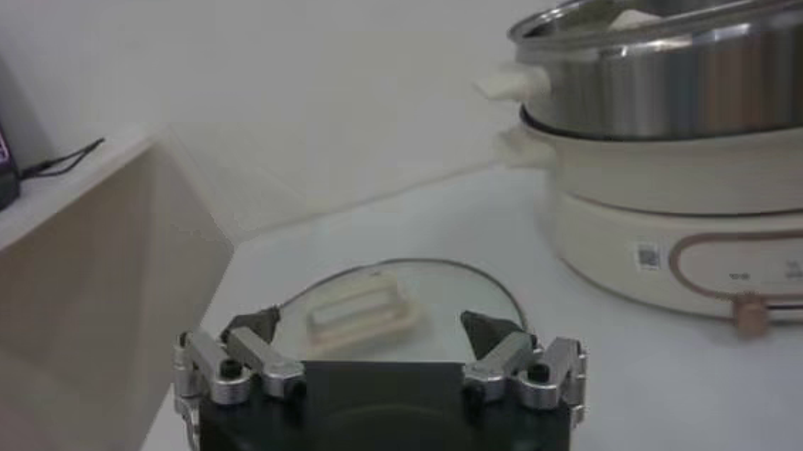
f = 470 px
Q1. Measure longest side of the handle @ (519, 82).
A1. Estimated 5.4 centimetres.

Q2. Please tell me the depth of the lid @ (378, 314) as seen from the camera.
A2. Maybe 39.9 centimetres.

